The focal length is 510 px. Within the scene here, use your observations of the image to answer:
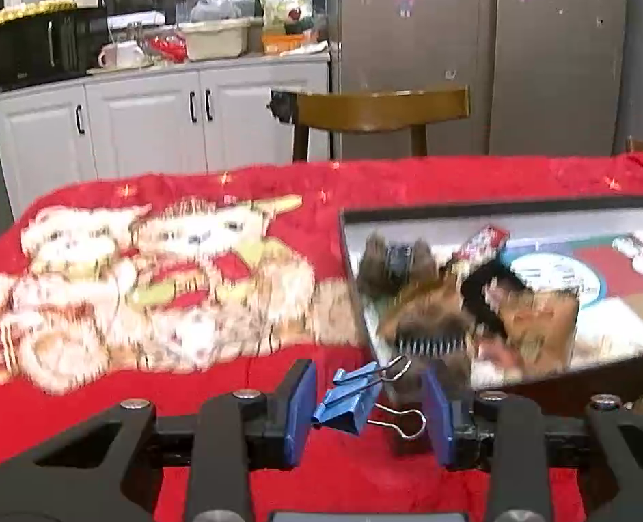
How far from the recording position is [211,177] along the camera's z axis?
621 millimetres

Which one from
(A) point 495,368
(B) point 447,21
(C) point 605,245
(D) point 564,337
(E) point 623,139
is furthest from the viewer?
(E) point 623,139

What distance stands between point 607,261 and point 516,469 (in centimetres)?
37.1

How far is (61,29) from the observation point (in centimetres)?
157.4

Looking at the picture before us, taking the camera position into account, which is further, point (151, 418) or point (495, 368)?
point (495, 368)

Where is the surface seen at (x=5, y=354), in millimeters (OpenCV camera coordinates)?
(-225, 66, 308)

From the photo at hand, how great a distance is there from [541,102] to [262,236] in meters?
1.29

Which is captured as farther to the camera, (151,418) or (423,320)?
(423,320)

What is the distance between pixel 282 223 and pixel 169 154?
4.822 ft

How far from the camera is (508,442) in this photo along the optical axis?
0.266ft

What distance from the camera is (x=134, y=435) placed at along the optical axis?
0.281ft

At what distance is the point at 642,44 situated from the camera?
131.4 cm

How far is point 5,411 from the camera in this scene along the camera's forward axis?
261mm

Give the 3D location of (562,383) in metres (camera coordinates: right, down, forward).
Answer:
(0.114, 0.060, 0.221)

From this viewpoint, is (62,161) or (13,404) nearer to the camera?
(13,404)

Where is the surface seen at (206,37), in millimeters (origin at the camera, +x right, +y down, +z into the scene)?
(-432, -806, 1711)

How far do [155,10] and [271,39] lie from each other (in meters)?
0.65

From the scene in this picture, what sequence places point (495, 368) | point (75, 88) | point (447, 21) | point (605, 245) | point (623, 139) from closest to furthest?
point (495, 368) → point (605, 245) → point (447, 21) → point (623, 139) → point (75, 88)

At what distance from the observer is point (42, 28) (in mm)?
1554

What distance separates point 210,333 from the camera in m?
0.33

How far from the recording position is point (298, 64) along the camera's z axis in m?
1.70

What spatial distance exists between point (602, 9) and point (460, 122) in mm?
615

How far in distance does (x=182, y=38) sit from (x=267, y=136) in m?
0.55
